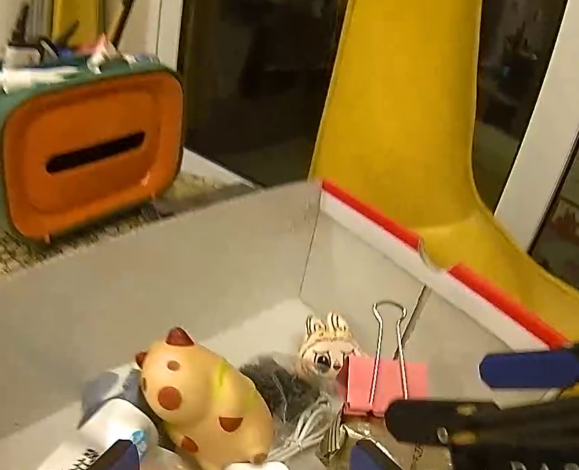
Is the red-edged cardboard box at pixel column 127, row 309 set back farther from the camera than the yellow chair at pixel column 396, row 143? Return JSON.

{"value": false}

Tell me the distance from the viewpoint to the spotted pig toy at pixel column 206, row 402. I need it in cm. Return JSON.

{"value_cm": 22.2}

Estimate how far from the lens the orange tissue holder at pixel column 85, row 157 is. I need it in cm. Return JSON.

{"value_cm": 40.2}

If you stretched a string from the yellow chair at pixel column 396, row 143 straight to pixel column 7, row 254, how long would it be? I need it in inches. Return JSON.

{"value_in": 14.8}

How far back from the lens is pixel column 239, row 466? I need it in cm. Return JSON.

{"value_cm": 22.2}

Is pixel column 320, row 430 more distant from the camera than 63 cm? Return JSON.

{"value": false}

